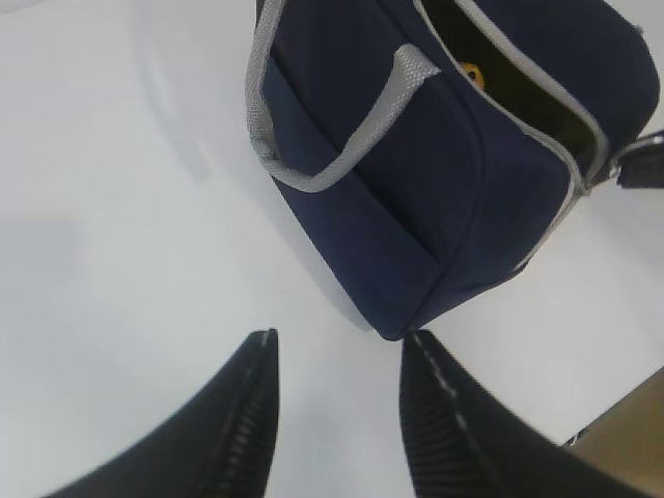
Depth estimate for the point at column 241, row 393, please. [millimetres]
87 millimetres.
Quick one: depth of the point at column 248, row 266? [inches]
15.3 inches.
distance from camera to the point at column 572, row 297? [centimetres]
40.4 centimetres.
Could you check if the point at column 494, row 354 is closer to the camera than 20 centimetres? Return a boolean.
False
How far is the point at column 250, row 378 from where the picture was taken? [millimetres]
92 millimetres.
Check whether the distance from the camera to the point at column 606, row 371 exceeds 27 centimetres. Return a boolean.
True
